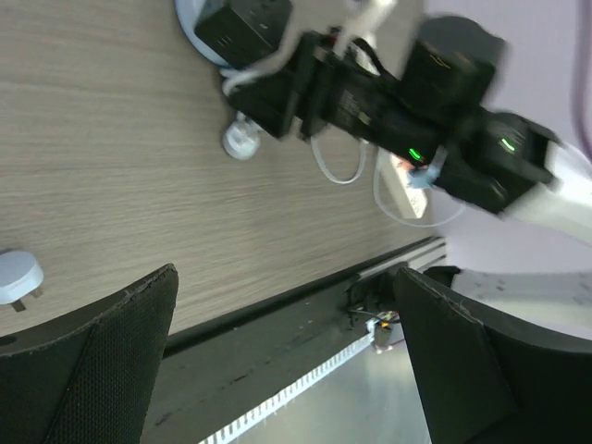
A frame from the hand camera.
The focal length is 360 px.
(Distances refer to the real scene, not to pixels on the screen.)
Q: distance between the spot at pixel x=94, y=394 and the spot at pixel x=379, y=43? Close to 26.7 inches.
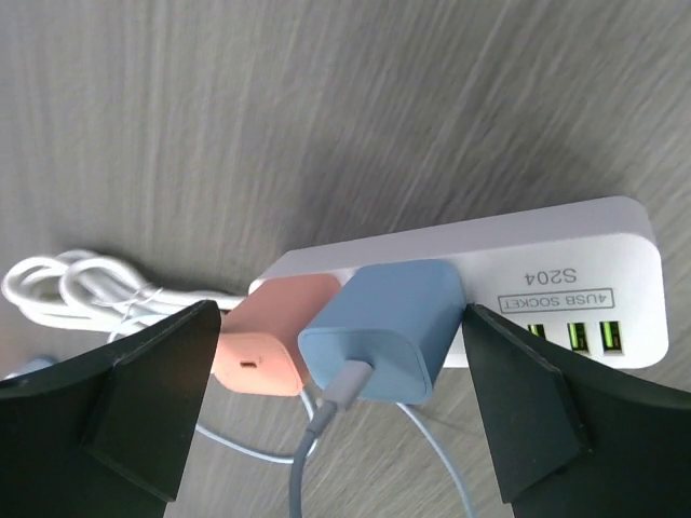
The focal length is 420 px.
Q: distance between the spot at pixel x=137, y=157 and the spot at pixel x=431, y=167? Close to 6.5 inches.
